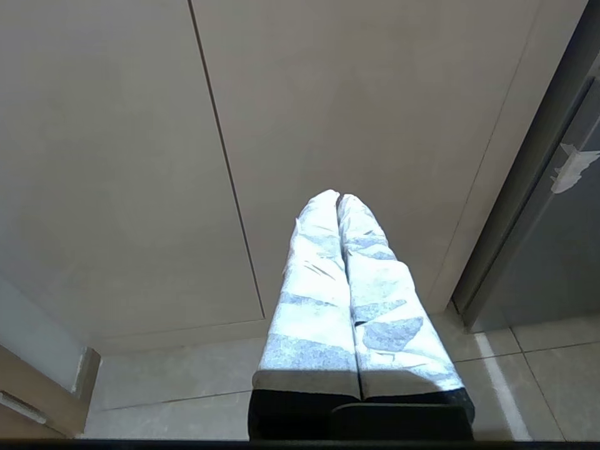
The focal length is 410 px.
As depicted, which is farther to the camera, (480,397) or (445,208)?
(480,397)

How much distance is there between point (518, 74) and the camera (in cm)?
62.5

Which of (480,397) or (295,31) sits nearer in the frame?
(295,31)

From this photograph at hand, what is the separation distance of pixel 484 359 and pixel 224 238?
800mm

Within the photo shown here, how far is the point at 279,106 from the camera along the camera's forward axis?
0.627 metres

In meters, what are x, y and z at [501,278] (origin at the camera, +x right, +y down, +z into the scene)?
(0.465, 0.123, 0.934)

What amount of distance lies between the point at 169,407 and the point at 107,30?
984mm

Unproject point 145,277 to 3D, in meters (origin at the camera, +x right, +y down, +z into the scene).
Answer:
(-0.358, 0.121, 0.950)

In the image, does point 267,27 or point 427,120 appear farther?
point 427,120

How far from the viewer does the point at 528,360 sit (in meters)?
1.113

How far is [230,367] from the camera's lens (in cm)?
118.4

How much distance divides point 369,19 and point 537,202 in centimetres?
47.8

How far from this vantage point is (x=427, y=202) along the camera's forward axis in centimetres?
83.5

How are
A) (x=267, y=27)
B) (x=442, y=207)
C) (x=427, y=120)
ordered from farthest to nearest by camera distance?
1. (x=442, y=207)
2. (x=427, y=120)
3. (x=267, y=27)

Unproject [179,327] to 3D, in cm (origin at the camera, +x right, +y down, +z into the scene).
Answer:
(-34.1, 28.8, 115.0)

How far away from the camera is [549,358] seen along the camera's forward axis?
1111 millimetres

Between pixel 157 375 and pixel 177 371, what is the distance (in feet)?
0.197

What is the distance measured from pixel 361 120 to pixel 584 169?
384mm

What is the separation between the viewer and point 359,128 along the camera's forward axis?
2.206 feet

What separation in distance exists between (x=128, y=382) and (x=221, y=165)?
0.824 metres

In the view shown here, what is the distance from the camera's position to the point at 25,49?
1.730 feet

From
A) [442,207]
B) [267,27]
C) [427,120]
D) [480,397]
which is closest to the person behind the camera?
[267,27]

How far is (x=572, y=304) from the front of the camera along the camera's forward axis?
1.093 meters
